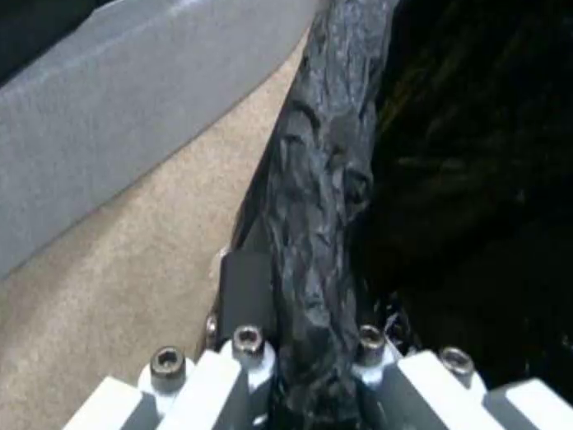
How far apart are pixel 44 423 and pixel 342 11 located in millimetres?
418

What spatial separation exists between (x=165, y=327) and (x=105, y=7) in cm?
27.8

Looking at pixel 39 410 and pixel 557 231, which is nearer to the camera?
pixel 557 231

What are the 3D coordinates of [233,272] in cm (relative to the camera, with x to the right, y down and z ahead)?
(-1.4, 1.1, 10.6)

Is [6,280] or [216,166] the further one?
[216,166]

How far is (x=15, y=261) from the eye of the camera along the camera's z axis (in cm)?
44.2

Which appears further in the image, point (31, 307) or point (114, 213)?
point (114, 213)

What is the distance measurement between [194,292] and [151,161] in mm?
168

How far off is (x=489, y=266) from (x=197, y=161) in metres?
0.453

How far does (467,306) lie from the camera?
0.245m

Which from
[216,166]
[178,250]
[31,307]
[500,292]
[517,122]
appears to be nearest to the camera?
[517,122]

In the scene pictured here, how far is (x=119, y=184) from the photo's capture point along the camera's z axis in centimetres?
53.1

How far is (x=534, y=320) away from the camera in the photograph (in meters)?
0.228

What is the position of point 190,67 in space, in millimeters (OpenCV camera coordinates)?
(-130, -150, 542)

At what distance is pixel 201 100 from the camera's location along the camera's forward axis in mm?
595

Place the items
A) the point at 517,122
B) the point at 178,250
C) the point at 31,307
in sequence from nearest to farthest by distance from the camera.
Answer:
the point at 517,122 → the point at 31,307 → the point at 178,250

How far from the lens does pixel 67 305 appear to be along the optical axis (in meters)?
0.448

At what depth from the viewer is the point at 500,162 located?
211 mm

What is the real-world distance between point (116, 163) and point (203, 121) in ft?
0.514

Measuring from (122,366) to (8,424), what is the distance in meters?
0.118

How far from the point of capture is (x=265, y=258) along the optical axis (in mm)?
107

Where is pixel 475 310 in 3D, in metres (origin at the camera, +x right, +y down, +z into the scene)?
(0.109, 0.042, 0.243)

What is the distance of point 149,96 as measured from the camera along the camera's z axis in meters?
0.504
